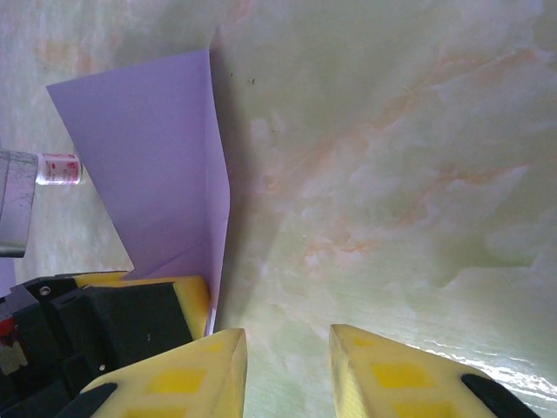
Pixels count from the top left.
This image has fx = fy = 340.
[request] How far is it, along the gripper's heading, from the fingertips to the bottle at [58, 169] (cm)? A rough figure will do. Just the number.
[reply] 23
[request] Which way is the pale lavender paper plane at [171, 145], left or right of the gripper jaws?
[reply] left
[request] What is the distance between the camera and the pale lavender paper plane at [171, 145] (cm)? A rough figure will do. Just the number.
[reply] 19
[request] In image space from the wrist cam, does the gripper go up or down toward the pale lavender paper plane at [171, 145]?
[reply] up
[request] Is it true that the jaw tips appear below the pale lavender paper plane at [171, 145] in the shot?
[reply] yes
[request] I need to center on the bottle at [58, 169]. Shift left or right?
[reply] left
